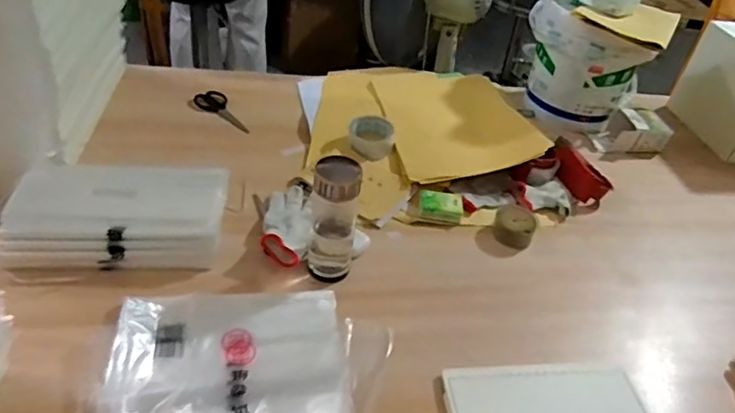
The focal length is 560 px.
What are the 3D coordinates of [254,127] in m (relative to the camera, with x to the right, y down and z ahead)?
(-0.228, -0.161, 1.153)

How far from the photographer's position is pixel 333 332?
2.527 ft

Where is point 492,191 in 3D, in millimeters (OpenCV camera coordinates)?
(237, -29, 1059)

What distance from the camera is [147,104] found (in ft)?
3.75

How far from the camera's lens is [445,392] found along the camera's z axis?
722 millimetres

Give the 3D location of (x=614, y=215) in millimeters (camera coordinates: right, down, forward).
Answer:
(467, 16, 1047)

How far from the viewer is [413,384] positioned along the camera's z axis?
727 mm

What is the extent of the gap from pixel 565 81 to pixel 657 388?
0.68m

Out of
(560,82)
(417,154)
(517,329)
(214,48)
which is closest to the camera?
(517,329)

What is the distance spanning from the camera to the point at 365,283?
85.7 centimetres

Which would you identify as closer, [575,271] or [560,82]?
[575,271]

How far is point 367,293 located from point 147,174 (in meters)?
0.38

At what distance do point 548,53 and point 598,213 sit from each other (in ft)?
1.25

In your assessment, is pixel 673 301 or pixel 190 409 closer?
pixel 190 409

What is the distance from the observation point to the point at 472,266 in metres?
0.90

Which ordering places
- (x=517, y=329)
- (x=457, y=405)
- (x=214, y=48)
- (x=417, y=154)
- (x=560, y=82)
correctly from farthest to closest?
1. (x=214, y=48)
2. (x=560, y=82)
3. (x=417, y=154)
4. (x=517, y=329)
5. (x=457, y=405)

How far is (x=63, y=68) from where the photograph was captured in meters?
0.86

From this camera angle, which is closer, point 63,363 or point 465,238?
point 63,363

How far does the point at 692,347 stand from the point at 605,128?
1.901 feet

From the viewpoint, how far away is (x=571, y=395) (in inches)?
28.11

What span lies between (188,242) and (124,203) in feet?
0.36

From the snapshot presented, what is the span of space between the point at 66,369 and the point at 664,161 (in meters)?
1.18

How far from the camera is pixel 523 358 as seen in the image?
2.510ft
